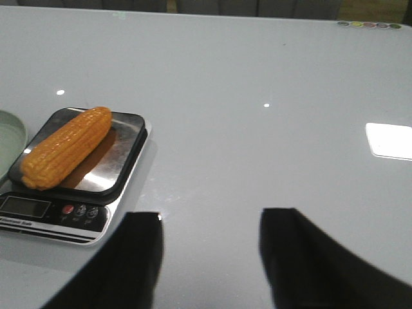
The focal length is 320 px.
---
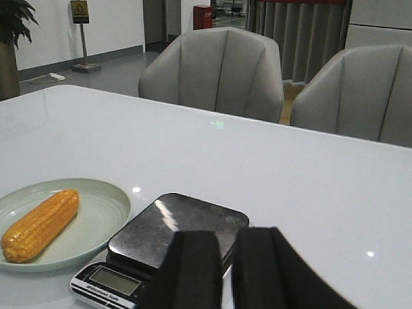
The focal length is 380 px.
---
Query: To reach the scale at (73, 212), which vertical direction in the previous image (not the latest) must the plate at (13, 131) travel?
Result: Down.
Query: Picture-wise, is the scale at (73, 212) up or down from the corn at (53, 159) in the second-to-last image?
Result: Down.
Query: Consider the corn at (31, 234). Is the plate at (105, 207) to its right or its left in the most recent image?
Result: Right.
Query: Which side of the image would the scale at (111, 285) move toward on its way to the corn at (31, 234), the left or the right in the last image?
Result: Left.
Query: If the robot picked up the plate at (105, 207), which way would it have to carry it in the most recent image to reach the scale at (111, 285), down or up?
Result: Down.
